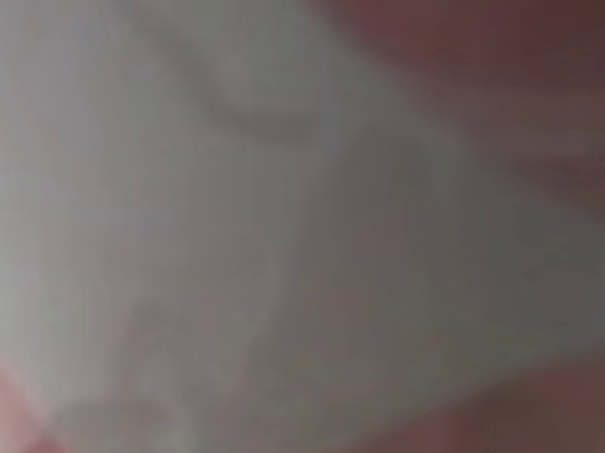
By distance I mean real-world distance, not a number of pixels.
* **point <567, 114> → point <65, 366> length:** 3.3 cm.
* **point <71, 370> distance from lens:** 5.2 cm.
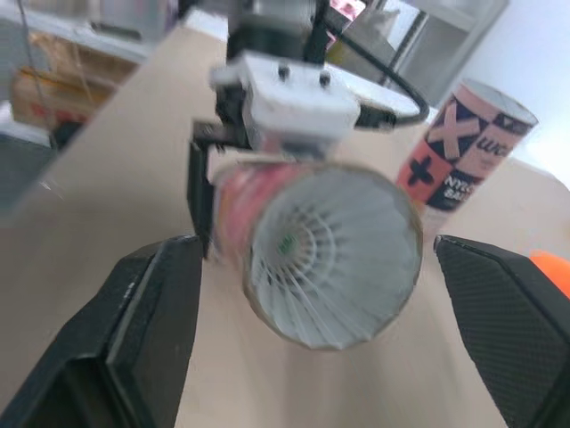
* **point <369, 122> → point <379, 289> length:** 8.3 cm.
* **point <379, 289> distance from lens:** 13.9 cm.
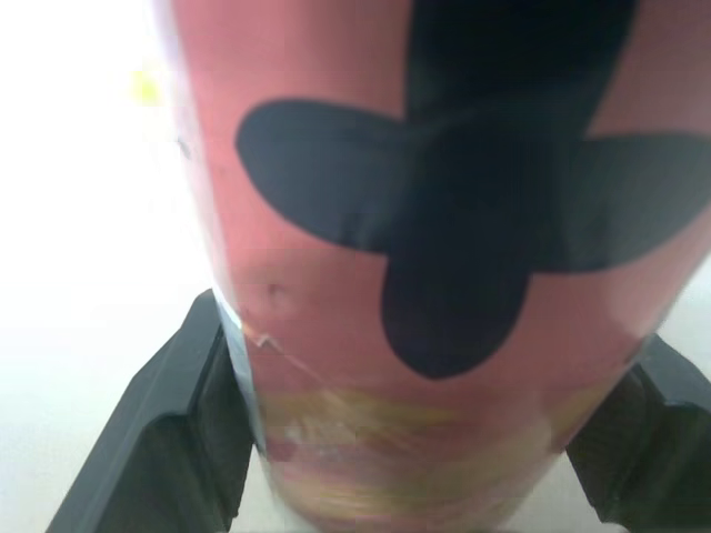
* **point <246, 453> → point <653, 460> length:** 6.0 cm.
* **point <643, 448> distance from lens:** 6.1 cm.
